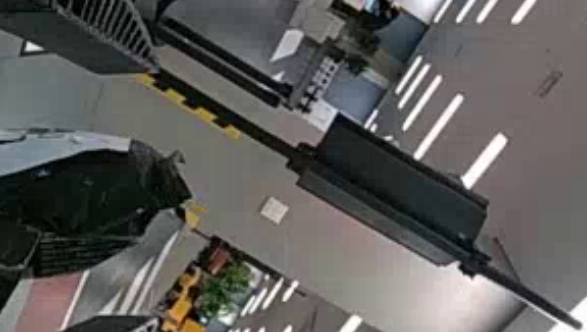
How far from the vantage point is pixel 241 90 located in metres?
2.826

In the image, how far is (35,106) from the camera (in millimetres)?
2033

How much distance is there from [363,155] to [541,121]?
2.633 m

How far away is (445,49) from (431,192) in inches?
327.87

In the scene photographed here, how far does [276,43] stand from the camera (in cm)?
614.5

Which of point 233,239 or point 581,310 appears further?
point 233,239

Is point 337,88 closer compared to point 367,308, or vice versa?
point 367,308

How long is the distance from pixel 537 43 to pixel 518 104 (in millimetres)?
984

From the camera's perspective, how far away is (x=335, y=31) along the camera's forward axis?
23.680ft

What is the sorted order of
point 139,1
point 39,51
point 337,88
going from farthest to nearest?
point 337,88 > point 139,1 > point 39,51

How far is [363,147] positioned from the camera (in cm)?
166.5

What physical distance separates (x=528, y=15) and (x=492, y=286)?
445.7cm

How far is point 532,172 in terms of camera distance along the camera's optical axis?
3232 mm

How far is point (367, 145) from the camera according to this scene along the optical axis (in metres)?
1.668

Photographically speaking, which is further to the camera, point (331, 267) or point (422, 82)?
point (422, 82)

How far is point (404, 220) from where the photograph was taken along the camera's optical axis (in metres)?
1.622

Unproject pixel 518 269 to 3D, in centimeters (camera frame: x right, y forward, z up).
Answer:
(143.3, 268.7, -66.1)

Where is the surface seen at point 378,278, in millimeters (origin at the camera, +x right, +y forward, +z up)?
(496, 2523, -657)

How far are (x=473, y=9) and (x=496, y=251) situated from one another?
7.330 m

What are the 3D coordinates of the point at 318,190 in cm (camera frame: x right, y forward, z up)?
(10.4, 176.5, -10.0)

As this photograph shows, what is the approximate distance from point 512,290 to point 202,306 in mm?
9242

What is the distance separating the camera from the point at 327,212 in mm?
2470

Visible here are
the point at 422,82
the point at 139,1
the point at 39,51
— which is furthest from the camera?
the point at 422,82
